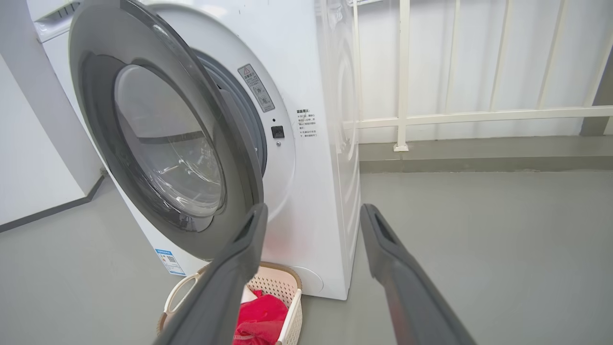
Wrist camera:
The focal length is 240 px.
Question: At what distance from the camera does the white railing located at (478, 116) appear?
a: 2.279 m
b: 1.041 m
Answer: b

Question: Find the distance between the white railing located at (478, 116) and the surface at (458, 291).
a: 0.839 m
b: 0.574 m
Answer: a

Question: How far back from the lens is the low grey kerb located at (478, 163)?
a: 1.027 m
b: 1.786 m
Answer: a

Question: What is the distance between the camera and the surface at (386, 69)?
a: 1.711 m
b: 0.701 m
c: 1.095 m
Answer: c

Question: Measure how far the low grey kerb located at (478, 163) and the surface at (75, 100) are from each other.
a: 1.401 m
b: 0.732 m
Answer: a

Question: What's the camera's distance to the surface at (402, 182)?
a: 1.712 m
b: 1.058 m
c: 2.768 m
d: 0.655 m
Answer: b

Question: Give the depth of the surface at (75, 100) relative to the camera.
a: 1.074 m
b: 0.231 m
c: 0.499 m
Answer: c

